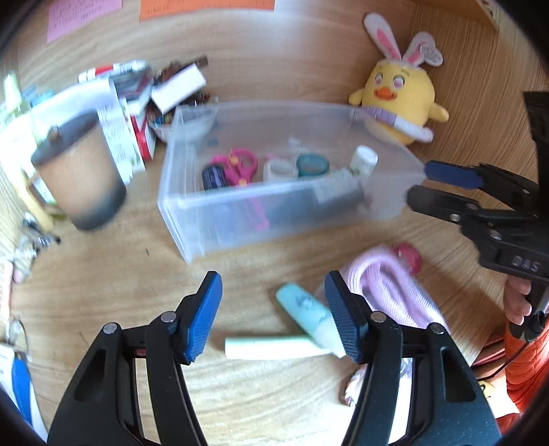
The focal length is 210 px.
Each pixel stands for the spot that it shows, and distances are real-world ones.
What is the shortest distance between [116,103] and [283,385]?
31.5 centimetres

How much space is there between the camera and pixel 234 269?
0.594 feet

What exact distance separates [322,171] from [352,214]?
6.0 centimetres

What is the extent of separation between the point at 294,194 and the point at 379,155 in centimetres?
17.9

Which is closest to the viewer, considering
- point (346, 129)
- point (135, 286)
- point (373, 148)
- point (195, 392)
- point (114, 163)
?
point (195, 392)

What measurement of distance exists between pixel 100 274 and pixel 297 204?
0.203m

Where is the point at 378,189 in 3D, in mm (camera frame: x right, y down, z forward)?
(97, -31, 180)

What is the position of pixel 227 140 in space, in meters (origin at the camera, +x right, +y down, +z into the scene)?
(-0.065, -0.112, 0.270)

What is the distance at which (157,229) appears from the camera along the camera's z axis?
7.72 inches

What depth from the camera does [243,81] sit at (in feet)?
0.997

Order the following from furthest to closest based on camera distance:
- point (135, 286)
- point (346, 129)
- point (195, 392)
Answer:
point (346, 129) > point (135, 286) > point (195, 392)

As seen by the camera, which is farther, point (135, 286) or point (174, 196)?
point (135, 286)

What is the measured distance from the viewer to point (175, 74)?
0.668 ft

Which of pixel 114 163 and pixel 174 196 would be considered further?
pixel 114 163

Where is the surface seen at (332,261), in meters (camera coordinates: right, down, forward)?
(0.056, 0.037, 0.195)

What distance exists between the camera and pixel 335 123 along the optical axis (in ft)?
0.935

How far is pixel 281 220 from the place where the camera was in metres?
0.176

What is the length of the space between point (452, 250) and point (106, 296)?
0.408 meters

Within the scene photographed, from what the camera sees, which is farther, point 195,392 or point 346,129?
point 346,129

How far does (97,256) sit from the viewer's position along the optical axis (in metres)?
0.165

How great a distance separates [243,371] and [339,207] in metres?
0.159

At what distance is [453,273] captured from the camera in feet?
0.631

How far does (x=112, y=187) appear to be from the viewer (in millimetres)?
180
